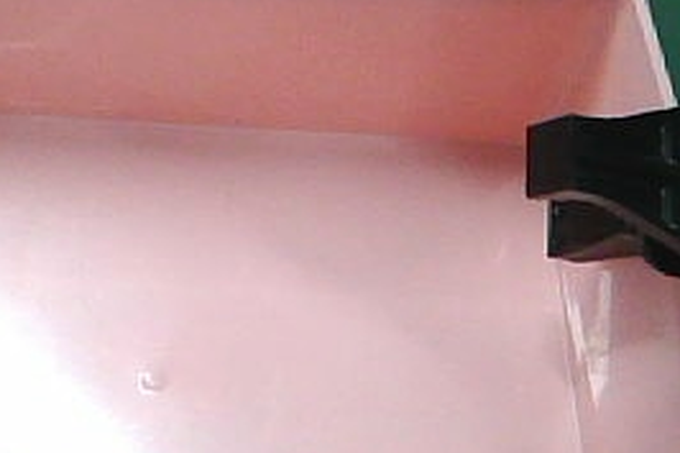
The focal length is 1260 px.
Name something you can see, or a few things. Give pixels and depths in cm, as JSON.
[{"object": "pink plastic bin", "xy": [134, 331], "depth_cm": 45.9}]
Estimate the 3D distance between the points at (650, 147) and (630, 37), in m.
0.103
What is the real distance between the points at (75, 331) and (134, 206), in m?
0.058
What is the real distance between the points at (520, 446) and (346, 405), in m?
0.061
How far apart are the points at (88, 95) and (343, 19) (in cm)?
11.1
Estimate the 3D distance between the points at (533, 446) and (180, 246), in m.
0.146
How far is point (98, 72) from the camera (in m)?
0.489
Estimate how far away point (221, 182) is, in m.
0.498
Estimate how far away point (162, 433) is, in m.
0.437
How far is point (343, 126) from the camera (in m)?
0.505
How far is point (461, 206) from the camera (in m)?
0.491
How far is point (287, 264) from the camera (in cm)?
47.6
